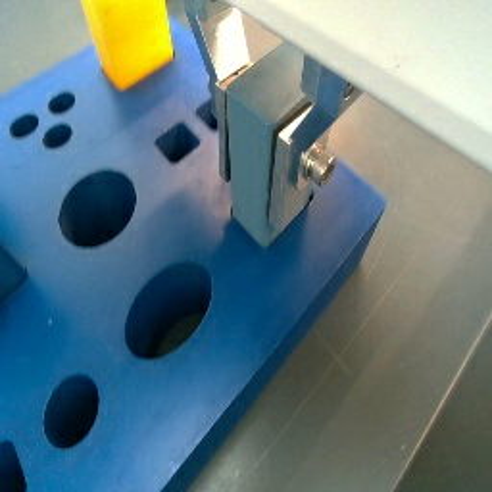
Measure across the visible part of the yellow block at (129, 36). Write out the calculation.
Actual size ≈ 5.2 cm
Edge pixels: (97, 47), (168, 23)
Apparent size = √((168 - 97)² + (47 - 23)²) = 75 px
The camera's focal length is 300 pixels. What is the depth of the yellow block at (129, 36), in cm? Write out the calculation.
Distance from the camera = focal length · actual size / apparent size = 300 · 5.2 / 75 = 20.8 cm
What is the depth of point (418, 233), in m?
0.225
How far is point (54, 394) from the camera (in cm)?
13.0
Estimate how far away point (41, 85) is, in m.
0.217
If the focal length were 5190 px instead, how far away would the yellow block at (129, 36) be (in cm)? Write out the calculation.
Distance from the camera = focal length · actual size / apparent size = 5190 · 5.2 / 75 = 359.8 cm
